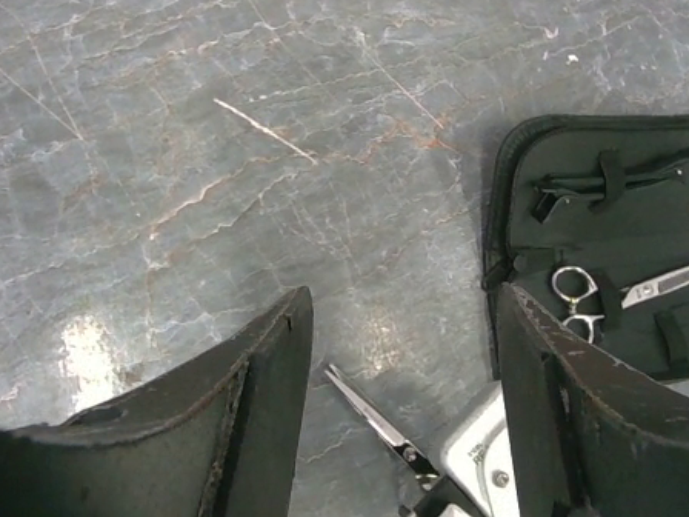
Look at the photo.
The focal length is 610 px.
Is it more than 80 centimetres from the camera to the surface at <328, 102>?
nope
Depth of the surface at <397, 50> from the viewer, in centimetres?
approx. 38.8 centimetres
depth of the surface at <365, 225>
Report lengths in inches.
approx. 14.7 inches
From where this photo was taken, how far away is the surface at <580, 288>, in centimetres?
approx. 39.8 centimetres
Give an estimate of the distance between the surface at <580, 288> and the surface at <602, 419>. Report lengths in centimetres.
approx. 35.0 centimetres
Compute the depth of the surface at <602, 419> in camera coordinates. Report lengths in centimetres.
approx. 7.2 centimetres
